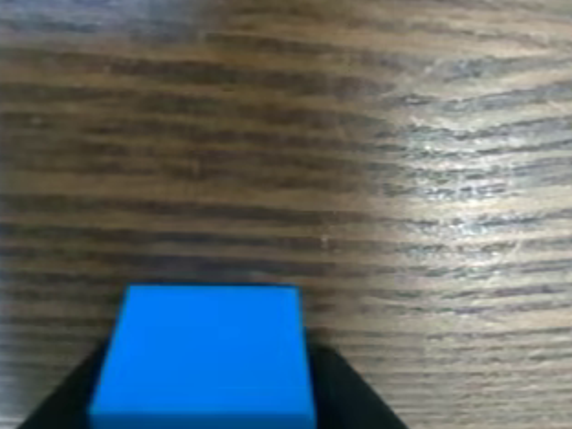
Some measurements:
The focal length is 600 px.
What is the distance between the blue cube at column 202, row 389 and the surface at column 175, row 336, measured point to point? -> About 0.4in
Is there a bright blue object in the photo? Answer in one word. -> Yes
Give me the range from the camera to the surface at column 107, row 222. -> About 3.3in
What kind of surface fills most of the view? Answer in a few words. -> A brown wooden surface
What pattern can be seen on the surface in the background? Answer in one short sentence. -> It has dark and light grain lines running across it.
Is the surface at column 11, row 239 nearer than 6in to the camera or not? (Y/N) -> Y
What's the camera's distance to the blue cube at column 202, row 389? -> About 2.8in
